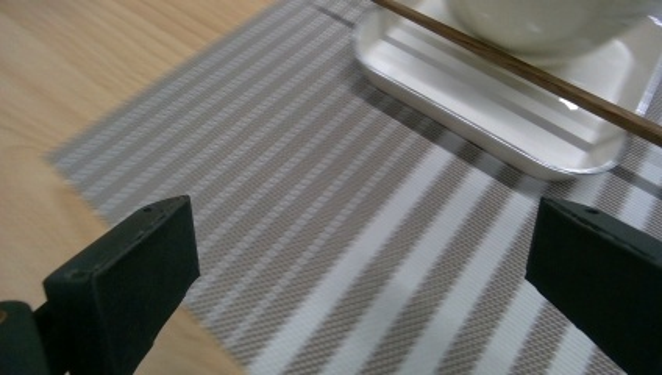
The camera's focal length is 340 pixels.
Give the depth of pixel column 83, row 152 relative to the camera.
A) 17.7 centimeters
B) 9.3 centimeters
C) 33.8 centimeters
A
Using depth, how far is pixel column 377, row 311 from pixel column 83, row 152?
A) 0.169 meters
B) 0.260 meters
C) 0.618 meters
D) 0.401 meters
A
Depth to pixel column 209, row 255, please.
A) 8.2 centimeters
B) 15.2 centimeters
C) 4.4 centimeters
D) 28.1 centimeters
B
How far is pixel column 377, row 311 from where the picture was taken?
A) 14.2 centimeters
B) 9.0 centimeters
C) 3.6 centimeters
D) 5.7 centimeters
A
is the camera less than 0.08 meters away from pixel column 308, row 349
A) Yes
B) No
B
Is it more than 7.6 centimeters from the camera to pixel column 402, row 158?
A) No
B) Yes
B
